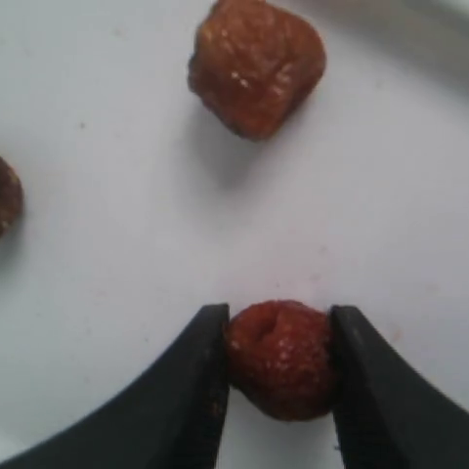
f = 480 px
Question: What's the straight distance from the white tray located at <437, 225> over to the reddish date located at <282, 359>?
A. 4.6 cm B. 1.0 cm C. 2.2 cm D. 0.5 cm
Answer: A

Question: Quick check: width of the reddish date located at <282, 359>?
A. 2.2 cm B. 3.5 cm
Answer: A

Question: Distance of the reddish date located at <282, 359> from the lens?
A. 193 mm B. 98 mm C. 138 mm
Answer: B

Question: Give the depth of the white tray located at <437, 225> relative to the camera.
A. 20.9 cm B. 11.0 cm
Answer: B

